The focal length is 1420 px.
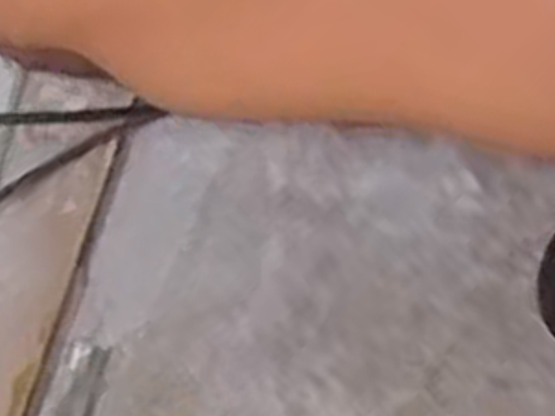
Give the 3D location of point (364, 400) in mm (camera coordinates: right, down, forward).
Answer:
(43, 95, 695)

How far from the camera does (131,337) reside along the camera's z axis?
0.730 metres

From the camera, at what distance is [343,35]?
460 mm

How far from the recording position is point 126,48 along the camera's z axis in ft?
1.556

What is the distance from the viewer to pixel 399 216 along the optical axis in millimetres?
764

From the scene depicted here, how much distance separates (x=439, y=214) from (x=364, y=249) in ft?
0.147

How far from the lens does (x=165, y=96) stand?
48.5 centimetres

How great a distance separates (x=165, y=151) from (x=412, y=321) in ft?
0.583

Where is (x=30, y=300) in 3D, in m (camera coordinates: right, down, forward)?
(-0.126, 0.048, 0.742)

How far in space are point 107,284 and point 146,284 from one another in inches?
0.79

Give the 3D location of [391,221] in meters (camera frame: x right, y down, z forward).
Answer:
(0.061, 0.007, 0.764)

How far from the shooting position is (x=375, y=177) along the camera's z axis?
78.2cm

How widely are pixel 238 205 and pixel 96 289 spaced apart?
0.298 ft

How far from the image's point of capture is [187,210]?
0.778 m

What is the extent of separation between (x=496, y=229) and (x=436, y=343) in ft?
0.249

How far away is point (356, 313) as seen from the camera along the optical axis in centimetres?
72.8

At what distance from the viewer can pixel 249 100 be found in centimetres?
48.8
